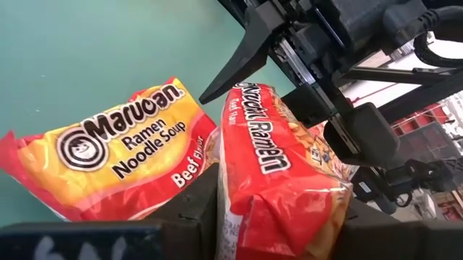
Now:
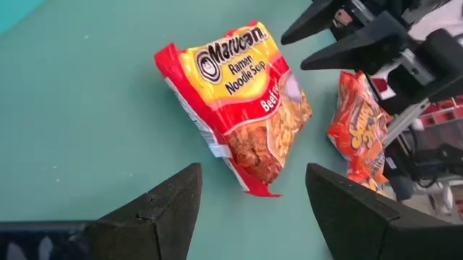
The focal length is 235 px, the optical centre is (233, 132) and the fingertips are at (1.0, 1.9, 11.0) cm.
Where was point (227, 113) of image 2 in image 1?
[110, 208]
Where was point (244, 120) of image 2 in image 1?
[141, 210]
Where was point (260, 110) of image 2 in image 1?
[169, 189]
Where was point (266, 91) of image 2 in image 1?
[183, 159]
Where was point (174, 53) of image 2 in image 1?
[13, 146]
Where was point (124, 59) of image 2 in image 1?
out of view
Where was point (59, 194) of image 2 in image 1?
out of view
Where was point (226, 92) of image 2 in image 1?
[113, 176]
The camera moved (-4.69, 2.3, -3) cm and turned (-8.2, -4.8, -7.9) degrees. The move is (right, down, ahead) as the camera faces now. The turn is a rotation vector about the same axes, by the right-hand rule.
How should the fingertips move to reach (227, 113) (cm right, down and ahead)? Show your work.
Same point in image 1: (110, 208)
Lens distortion: small
Corrected for the turn = (110, 208) rotated by (8.2, 4.8, 7.9) degrees = (131, 155)
Shift in x = 131 − 227 = -96 px
Pixels from centre = 131 − 233 = -102 px
Depth = (focal length × move right − pixels from centre × move ahead) ÷ shift = (235 × (-4.69) − (-102) × (-3)) ÷ (-96) = (-1102.15 − 306) ÷ (-96) = -1408.15 ÷ (-96) = 14.7 cm
Right of the camera = (x − centre x) × depth ÷ focal length = (227 − 233) × 14.7 ÷ 235 = -0.4 cm
Down from the camera = (y − centre y) × depth ÷ focal length = (113 − 132) × 14.7 ÷ 235 = -1.2 cm
Offset = (right, down, depth) − fingertips = (-0.4, -1.2, 14.7) − (1.0, 1.9, 11.0) = (-1.4, -3.1, 3.7) cm
Between the fingers? no
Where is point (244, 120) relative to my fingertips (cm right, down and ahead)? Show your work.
Same point in image 1: (141, 210)
Lens distortion: small
Corrected for the turn = (141, 210) rotated by (8.2, 4.8, 7.9) degrees = (159, 161)
Shift in x = 159 − 244 = -85 px
Pixels from centre = 159 − 233 = -74 px
Depth = (focal length × move right − pixels from centre × move ahead) ÷ shift = (235 × (-4.69) − (-74) × (-3)) ÷ (-85) = (-1102.15 − 222) ÷ (-85) = -1324.15 ÷ (-85) = 15.6 cm
Right of the camera = (x − centre x) × depth ÷ focal length = (244 − 233) × 15.6 ÷ 235 = 0.7 cm
Down from the camera = (y − centre y) × depth ÷ focal length = (120 − 132) × 15.6 ÷ 235 = -0.8 cm
Offset = (right, down, depth) − fingertips = (0.7, -0.8, 15.6) − (1.0, 1.9, 11.0) = (-0.3, -2.7, 4.6) cm
Between the fingers? no
